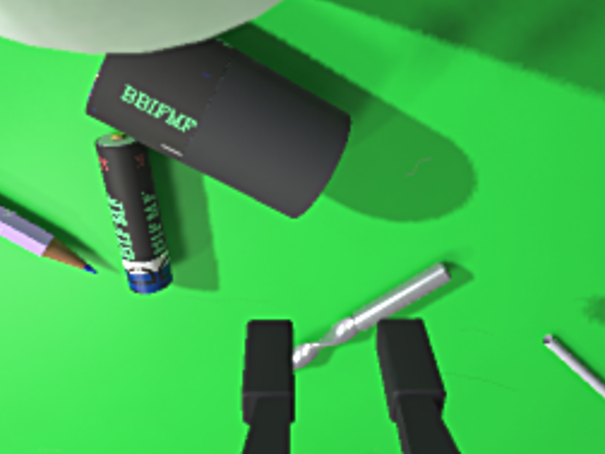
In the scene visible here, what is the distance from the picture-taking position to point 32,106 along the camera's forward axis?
17.2 centimetres

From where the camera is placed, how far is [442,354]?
22.3 centimetres

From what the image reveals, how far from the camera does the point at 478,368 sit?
0.746 ft

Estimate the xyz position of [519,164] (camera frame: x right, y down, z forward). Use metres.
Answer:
(0.068, -0.019, 0.187)

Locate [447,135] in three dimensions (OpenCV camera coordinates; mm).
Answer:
(44, -28, 182)

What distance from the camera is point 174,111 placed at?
0.462ft

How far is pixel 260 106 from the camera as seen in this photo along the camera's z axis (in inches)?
5.70

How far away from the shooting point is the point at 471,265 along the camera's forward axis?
20.5 cm

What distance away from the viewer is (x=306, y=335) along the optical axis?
216 millimetres

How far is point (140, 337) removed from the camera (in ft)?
0.702

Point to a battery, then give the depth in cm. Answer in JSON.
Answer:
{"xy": [224, 118], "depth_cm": 14.3}
